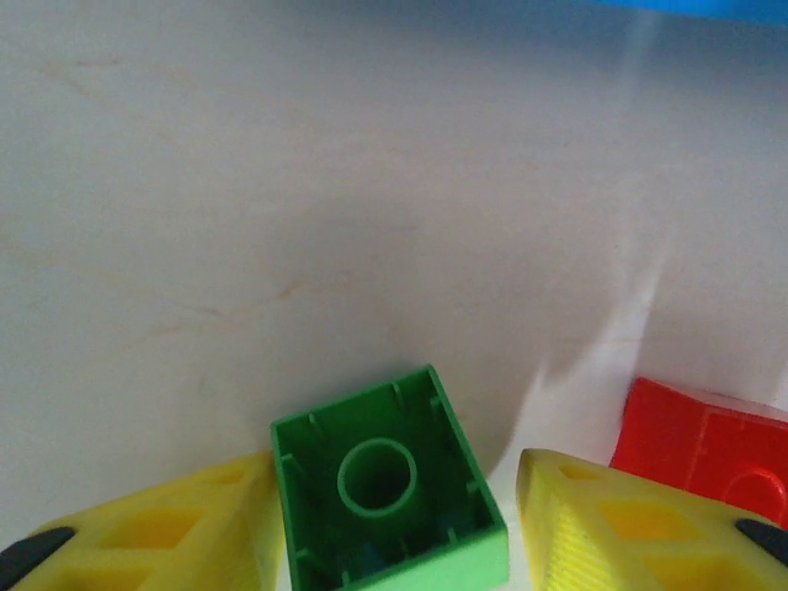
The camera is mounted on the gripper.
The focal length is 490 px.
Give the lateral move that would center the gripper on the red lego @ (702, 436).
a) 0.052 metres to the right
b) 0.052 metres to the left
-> a
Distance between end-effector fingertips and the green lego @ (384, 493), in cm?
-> 0.7 centimetres
